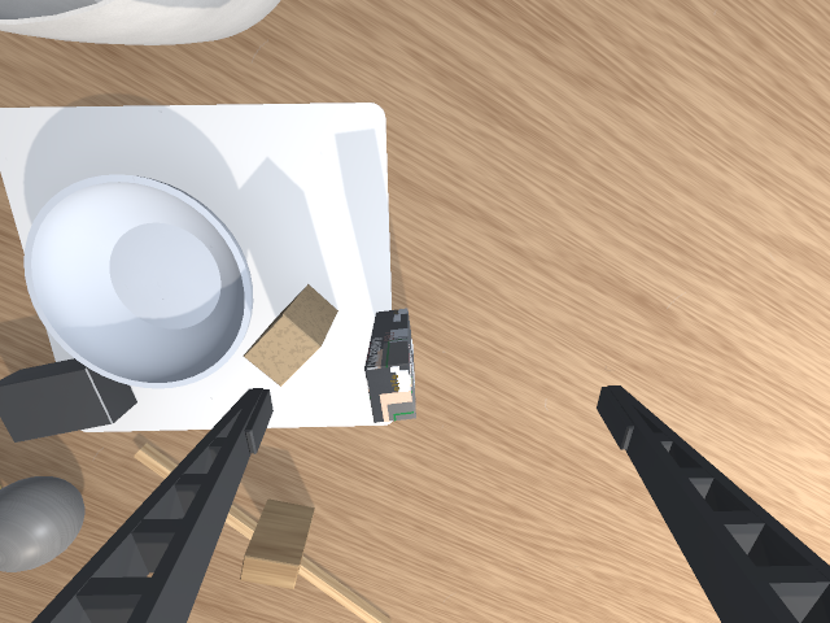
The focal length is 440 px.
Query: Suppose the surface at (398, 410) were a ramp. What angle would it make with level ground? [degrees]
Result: 0
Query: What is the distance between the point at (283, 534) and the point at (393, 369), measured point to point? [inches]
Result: 8
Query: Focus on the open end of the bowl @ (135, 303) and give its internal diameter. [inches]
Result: 5
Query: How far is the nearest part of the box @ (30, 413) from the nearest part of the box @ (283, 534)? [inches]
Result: 5
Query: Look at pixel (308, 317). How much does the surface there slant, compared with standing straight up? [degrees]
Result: 0
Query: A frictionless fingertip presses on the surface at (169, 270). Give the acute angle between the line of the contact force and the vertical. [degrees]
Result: 0
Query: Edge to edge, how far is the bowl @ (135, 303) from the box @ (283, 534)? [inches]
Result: 5
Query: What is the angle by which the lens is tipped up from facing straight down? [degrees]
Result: 18
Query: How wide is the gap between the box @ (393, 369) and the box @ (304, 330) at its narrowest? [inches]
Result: 1
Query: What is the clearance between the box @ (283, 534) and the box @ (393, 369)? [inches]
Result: 6
